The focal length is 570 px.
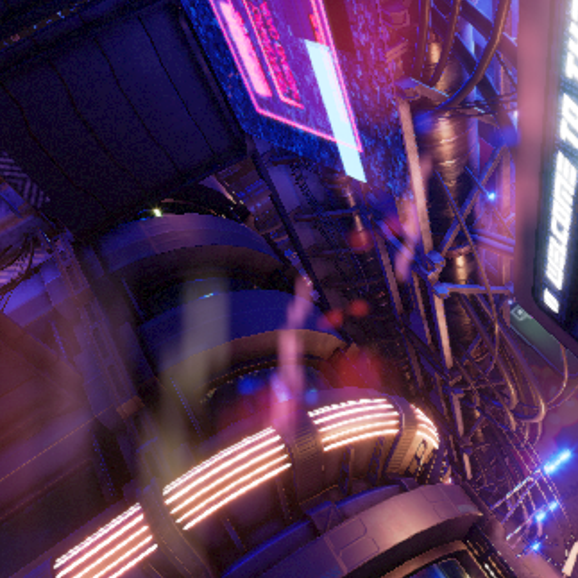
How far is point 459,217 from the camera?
998 centimetres

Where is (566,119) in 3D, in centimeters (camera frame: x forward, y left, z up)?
(344, -178, 109)

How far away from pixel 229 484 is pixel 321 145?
19.1ft

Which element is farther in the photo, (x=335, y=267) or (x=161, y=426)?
(x=335, y=267)

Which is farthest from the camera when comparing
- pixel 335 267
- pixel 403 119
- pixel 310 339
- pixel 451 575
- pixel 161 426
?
pixel 335 267

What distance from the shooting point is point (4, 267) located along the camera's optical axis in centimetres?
1286

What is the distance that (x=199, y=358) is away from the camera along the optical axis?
1100 centimetres

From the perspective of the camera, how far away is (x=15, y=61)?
10.1 meters

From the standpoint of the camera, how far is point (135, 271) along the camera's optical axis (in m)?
12.9

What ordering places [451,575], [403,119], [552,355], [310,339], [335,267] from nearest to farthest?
[403,119]
[451,575]
[310,339]
[335,267]
[552,355]

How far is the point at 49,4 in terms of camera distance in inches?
374

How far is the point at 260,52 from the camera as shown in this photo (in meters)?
9.31

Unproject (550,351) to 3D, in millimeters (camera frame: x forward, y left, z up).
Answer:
(30024, -14466, -3439)

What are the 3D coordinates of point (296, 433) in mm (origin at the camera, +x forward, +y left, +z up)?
(8875, -161, -2214)

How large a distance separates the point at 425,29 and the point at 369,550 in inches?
282

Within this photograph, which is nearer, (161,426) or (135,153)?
(161,426)

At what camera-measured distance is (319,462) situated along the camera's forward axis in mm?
9002

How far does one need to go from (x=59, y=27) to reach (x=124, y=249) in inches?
182

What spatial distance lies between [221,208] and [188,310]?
5663 mm

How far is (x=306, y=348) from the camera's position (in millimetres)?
12365

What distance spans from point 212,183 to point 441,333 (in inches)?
310

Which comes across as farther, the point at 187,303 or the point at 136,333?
the point at 187,303

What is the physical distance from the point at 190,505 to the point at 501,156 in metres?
7.70
